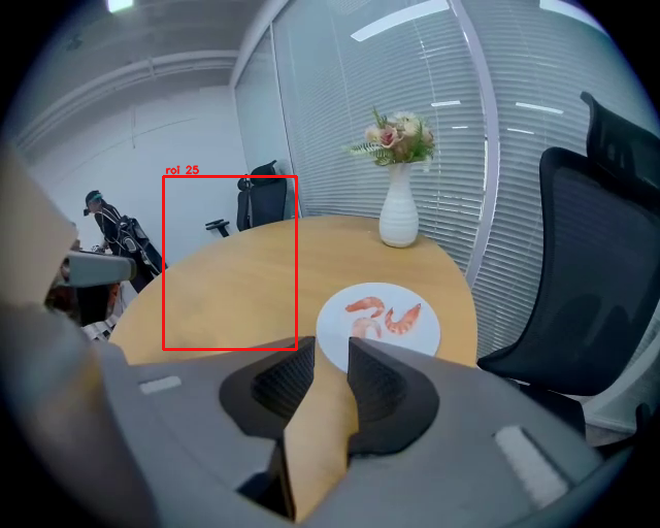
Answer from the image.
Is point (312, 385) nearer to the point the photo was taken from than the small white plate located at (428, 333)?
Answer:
yes
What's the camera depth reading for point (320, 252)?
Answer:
40.9 centimeters
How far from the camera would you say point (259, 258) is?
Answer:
42.8 centimeters
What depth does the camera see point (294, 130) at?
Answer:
81.0 centimeters
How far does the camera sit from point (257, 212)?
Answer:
127.5 centimeters
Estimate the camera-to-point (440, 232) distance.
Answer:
49.6 centimeters
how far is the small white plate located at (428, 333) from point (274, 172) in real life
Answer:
128.0 centimeters
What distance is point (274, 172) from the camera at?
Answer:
104.1 centimeters
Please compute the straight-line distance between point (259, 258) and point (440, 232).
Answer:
62.0 centimeters
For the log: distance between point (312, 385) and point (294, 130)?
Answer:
119.8 centimeters
